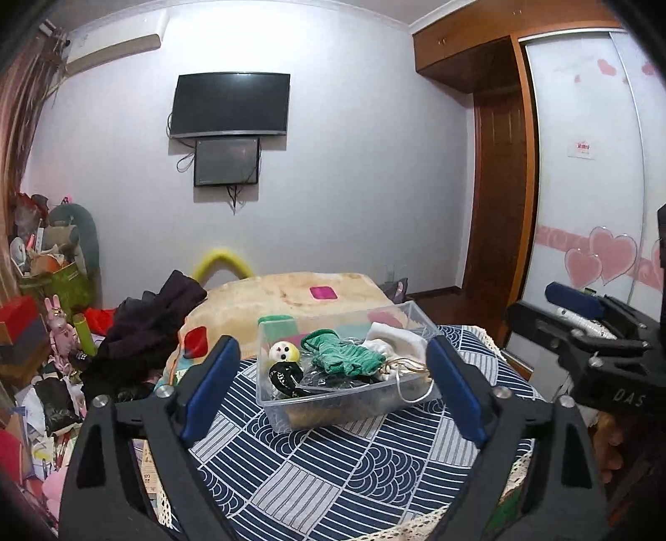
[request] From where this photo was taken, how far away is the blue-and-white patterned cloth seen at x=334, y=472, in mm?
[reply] I'd estimate 221 millimeters.
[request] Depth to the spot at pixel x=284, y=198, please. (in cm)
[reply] 157.7 centimeters.
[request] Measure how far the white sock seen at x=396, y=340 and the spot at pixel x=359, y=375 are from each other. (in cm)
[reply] Straight line: 7.7 centimeters.
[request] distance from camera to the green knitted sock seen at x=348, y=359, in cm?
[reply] Around 27.8 centimeters.
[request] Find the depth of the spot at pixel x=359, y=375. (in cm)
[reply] Looks like 27.4 centimeters.
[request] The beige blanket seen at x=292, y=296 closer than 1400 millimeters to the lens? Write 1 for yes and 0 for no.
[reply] 1
